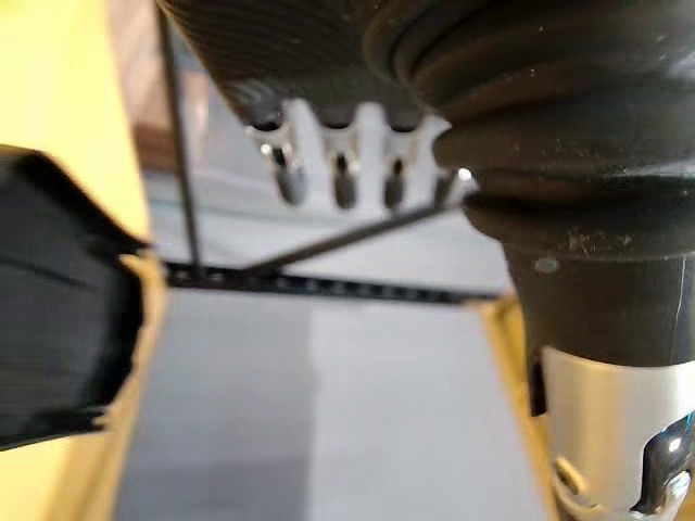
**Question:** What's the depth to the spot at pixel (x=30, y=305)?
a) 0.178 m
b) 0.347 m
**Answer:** a

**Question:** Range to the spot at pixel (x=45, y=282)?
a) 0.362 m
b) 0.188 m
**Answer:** b

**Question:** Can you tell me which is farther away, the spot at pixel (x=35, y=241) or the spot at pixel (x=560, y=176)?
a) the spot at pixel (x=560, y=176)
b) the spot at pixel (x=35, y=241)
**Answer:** b

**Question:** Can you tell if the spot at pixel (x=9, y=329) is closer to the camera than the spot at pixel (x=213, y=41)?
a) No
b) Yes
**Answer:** a

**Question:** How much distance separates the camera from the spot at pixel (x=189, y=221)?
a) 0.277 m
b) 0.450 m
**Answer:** b

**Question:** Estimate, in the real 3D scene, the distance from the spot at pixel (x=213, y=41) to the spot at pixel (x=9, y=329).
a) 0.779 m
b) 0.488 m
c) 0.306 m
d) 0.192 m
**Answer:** d

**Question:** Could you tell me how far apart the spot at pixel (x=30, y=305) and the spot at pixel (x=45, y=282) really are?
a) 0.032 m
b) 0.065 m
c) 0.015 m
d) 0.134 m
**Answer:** c

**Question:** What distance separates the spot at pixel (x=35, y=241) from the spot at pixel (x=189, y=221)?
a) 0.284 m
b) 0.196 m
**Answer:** a

